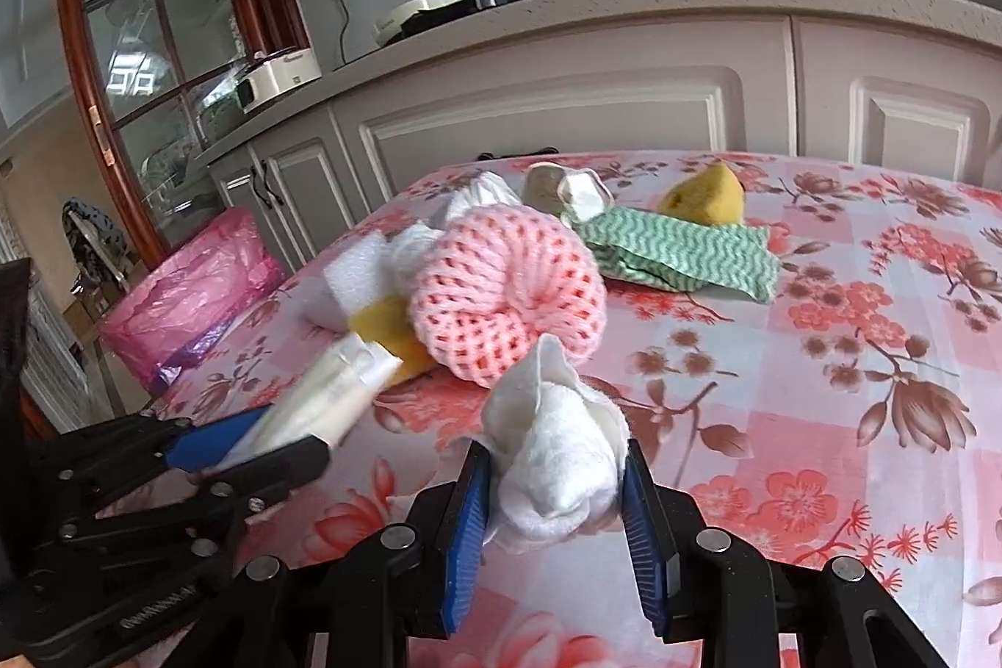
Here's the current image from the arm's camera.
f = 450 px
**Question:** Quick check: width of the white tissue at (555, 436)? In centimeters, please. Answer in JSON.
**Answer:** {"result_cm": 3.6}

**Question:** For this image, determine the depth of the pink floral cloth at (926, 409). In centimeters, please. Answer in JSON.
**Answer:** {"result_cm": 15.6}

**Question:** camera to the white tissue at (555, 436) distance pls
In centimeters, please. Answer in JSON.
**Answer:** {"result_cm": 10.2}

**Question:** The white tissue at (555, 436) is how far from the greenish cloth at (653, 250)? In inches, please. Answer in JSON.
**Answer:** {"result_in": 6.7}

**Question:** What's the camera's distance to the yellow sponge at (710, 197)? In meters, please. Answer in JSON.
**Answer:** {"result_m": 0.246}

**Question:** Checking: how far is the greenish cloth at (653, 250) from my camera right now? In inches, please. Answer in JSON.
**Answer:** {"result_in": 9.7}

